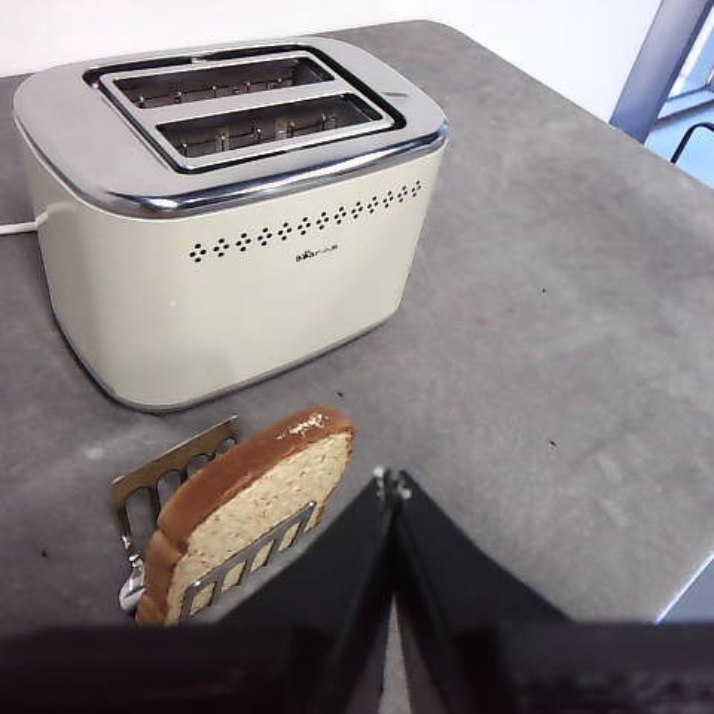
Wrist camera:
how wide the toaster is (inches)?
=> It's about 10.2 in across.
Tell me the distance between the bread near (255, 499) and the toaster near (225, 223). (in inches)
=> 6.0 in or so.
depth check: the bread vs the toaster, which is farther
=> The toaster is farther.
